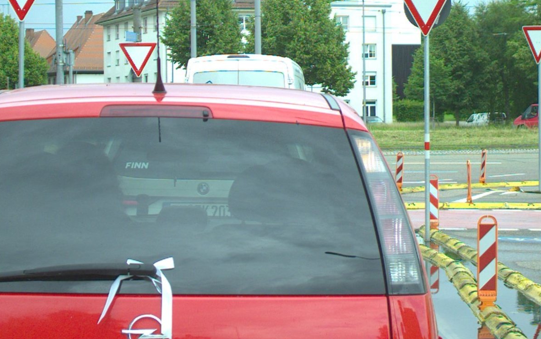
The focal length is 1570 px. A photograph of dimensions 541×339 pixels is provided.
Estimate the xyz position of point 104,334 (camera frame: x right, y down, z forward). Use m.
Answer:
(-0.42, 0.41, 3.92)

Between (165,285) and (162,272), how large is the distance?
0.12 m

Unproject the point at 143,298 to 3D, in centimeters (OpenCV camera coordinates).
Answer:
(-32, 32, 394)

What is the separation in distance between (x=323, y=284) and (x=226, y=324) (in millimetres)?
271

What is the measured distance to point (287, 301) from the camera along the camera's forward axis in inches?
156

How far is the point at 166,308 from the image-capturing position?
3.86 meters

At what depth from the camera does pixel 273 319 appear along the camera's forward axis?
3.98m

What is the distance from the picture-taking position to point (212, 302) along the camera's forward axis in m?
4.02

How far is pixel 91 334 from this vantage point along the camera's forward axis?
12.9 feet

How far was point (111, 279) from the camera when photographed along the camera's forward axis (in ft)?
12.7

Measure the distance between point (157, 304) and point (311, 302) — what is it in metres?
0.41

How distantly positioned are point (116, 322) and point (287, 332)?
431mm

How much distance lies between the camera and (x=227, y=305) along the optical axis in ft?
13.0

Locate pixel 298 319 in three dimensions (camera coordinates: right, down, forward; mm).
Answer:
(70, 378, 3989)

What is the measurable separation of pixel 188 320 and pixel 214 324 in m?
0.07

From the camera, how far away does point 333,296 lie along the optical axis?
4029 millimetres

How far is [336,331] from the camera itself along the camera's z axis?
3.98 meters

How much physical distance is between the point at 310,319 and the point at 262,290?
142 mm
